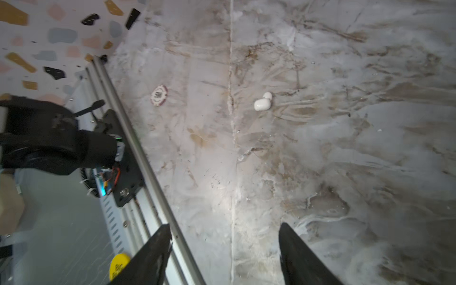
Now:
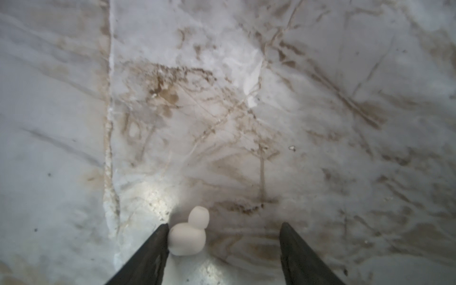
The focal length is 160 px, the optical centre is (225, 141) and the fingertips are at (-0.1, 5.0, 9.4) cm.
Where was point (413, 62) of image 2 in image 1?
[383, 6]
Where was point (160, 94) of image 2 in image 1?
[250, 56]
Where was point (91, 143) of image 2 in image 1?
[223, 80]
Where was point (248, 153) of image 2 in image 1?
[290, 69]
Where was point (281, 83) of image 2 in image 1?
[305, 37]
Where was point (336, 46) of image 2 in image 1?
[334, 13]
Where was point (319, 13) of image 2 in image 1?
[324, 2]
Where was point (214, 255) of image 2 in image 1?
[274, 116]
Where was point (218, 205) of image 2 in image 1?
[276, 94]
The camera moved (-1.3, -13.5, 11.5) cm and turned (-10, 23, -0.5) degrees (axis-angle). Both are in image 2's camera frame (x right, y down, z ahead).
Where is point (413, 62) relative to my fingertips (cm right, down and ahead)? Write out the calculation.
Same point in image 1: (383, 6)
Lens distortion: small
Without the rotation = (383, 6) rotated by (10, -23, 0.5) degrees = (303, -2)
Shift in x = 303 - 413 = -110 px
Pixels from centre = 303 - 225 = 78 px
Depth = (focal length · move right - pixels from centre · move ahead) / shift = (160 · (-1.3) - 78 · 11.5) / (-110) = (-208 - 897) / (-110) = -1105 / (-110) = 10.0 cm
Right of the camera ≈ 11.8 cm
Down from the camera ≈ -4.6 cm
From the fingertips = (right, down, depth) - fingertips = (11.8, -4.6, 10.0) - (-0.1, 5.0, 9.4) = (11.9, -9.6, 0.6) cm
Between the fingers? no
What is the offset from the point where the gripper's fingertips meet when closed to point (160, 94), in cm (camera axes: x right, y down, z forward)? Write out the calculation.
Same point in image 1: (250, 56)
Lens distortion: small, but non-square pixels can throw off triangulation
Estimated depth ≈ 10.2 cm
Right of the camera ≈ -4.1 cm
Down from the camera ≈ -2.8 cm
From the fingertips = (right, down, depth) - fingertips = (-4.1, -2.8, 10.2) - (-0.1, 5.0, 9.4) = (-4.0, -7.8, 0.8) cm
Between the fingers? no
